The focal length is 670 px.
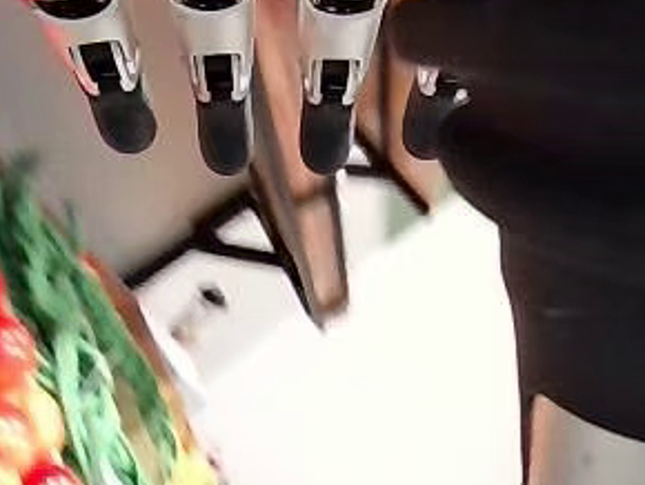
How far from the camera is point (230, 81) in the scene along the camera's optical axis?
18.3 cm

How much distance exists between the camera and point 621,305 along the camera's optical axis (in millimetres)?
69

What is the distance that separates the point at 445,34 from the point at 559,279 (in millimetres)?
28

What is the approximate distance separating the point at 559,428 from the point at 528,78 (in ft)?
0.137

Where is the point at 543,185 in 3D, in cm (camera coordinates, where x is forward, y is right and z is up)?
(6.8, 2.2, 0.5)

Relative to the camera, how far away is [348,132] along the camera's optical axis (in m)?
0.200

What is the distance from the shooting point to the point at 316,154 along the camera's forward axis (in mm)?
205

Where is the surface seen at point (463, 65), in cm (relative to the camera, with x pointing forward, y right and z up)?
(6.8, 1.3, 1.7)

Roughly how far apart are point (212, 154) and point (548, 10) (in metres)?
0.153

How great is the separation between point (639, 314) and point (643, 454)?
0.68 inches

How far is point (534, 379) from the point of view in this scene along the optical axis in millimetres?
81

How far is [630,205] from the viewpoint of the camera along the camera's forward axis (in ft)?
0.210

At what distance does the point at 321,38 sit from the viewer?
168mm

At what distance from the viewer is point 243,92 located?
185 millimetres

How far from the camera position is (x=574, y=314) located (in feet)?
0.239

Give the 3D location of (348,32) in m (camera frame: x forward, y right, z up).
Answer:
(0.165, 0.006, 0.048)
